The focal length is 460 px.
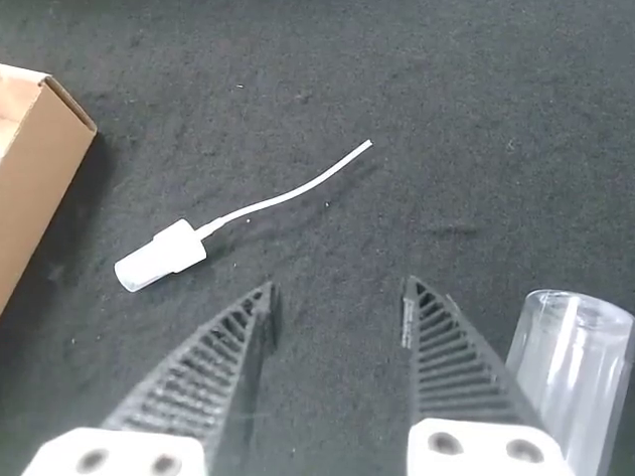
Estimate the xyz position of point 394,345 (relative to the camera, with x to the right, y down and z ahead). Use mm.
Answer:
(39, 54, 232)

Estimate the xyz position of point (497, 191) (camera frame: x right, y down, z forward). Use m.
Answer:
(0.100, -0.026, 0.254)

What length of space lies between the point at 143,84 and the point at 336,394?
0.237 meters

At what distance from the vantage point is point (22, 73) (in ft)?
0.832

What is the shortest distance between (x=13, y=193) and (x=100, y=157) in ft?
0.189

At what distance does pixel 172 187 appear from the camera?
0.277 meters

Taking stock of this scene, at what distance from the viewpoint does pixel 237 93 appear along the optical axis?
29.8 cm

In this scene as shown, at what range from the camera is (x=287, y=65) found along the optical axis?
0.302 m

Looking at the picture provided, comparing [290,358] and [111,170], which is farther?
[111,170]

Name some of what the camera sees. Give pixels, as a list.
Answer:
- uncapped clear bottle (571, 369)

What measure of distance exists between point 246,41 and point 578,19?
0.708 ft

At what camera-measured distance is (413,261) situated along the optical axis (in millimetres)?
244

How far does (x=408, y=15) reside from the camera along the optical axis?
1.002ft

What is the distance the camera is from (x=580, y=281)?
23.3 cm

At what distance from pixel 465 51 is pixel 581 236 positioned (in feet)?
0.441

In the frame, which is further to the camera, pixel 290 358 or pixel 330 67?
pixel 330 67

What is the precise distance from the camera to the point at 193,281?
0.835 ft
